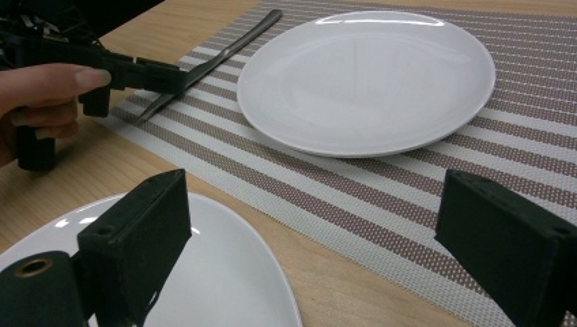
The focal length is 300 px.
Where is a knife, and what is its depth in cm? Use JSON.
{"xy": [199, 71], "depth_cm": 31.1}
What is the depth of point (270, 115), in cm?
23.5
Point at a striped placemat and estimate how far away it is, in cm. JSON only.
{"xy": [359, 203], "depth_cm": 18.0}
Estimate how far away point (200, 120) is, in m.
0.264
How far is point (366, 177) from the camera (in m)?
0.192
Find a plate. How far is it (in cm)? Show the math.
Position in the image: (369, 81)
Opposite edges: (238, 83), (493, 83)
Apparent span = 493 - 238 = 255 px
Real span ≈ 19.3 cm
Distance from the camera = focal length · real span / apparent span = 300 · 19.3 / 255 = 22.7 cm
